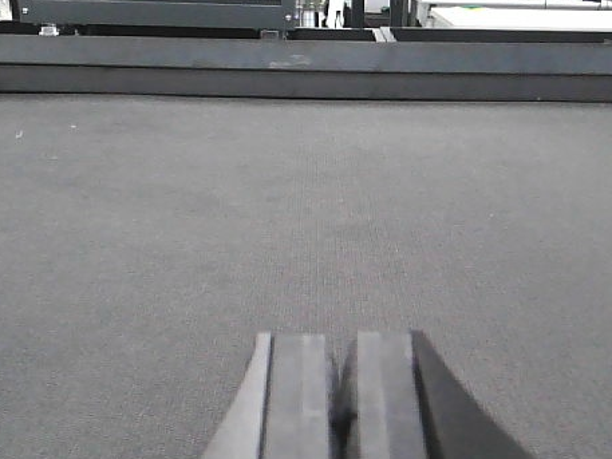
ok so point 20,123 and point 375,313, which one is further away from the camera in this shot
Point 20,123

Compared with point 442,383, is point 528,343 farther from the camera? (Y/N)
Y

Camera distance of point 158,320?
Around 16.1 inches

